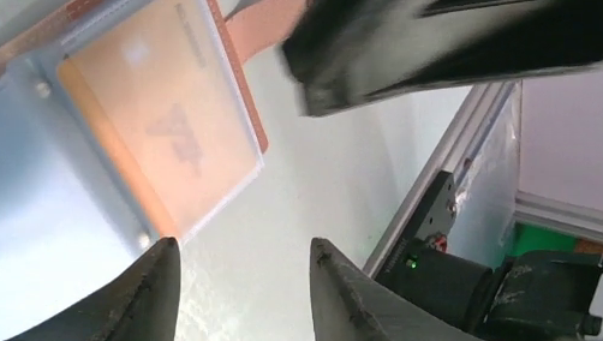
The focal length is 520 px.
Operator: how far away is point x=344, y=276 from the camera in this shot
Round it. Don't use digits.
Robot: four inches
Operator: Say how far point x=437, y=95 is from point x=94, y=318. Round it. Don't use digits.
Robot: fifteen inches
Operator: Which one is more distant from the lens: point x=204, y=228 or point x=94, y=318?
Robot: point x=204, y=228
Operator: Which lies at a shorter distance from the camera: point x=396, y=54 or point x=517, y=304?
Robot: point x=396, y=54
